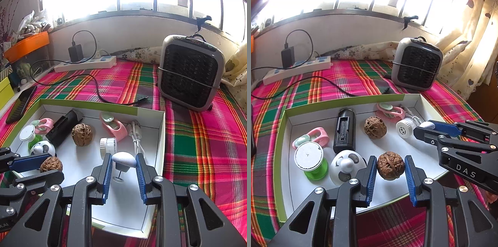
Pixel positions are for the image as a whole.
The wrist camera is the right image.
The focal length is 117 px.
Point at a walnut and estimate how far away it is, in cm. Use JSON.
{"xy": [390, 164], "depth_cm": 10.7}
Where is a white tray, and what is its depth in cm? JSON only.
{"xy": [289, 122], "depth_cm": 12.8}
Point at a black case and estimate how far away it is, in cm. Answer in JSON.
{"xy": [344, 131], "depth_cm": 13.7}
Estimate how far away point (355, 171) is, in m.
0.11
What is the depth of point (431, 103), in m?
0.28
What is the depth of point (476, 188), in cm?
14.5
